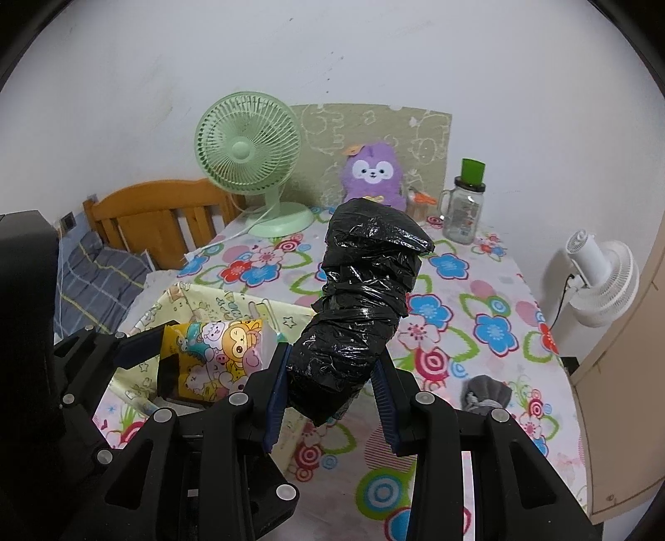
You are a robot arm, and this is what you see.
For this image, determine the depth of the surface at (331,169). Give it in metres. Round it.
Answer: 0.62 metres
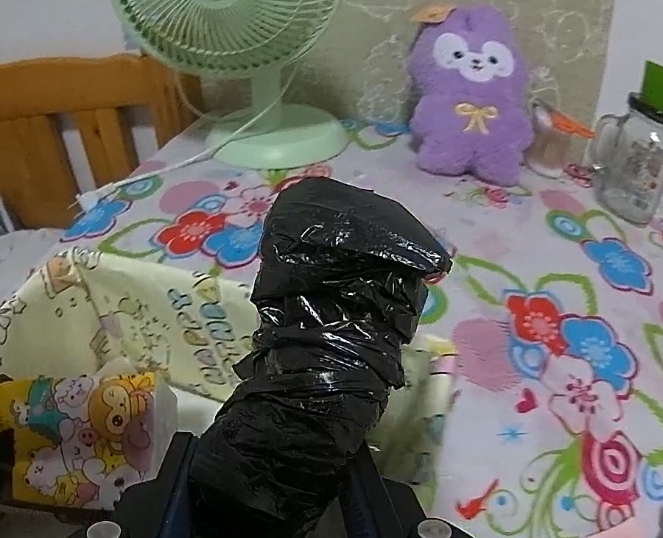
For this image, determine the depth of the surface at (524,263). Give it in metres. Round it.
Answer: 0.37 metres
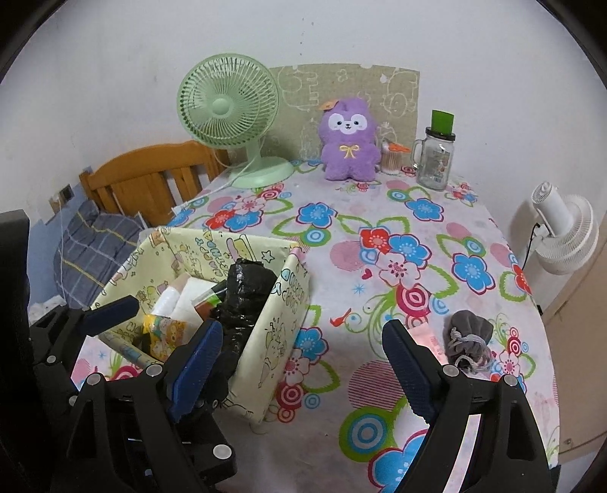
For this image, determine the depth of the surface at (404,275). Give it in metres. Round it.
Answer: 0.29 metres
